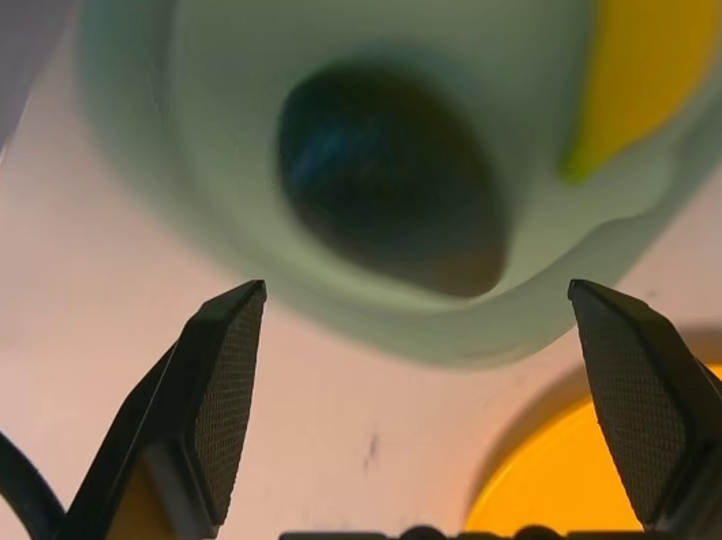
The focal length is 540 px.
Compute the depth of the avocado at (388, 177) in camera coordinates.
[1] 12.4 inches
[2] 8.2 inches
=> 2
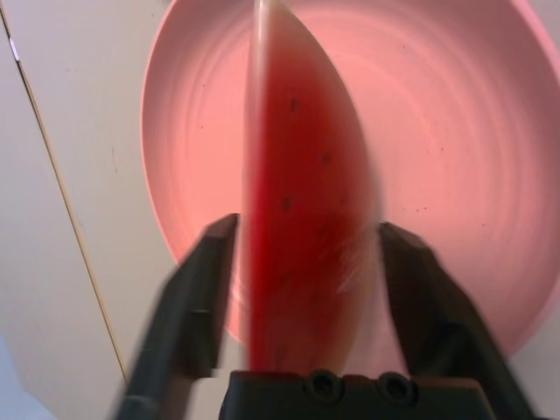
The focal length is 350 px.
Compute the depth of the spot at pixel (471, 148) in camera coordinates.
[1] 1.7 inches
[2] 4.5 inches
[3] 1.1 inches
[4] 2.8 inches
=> 2
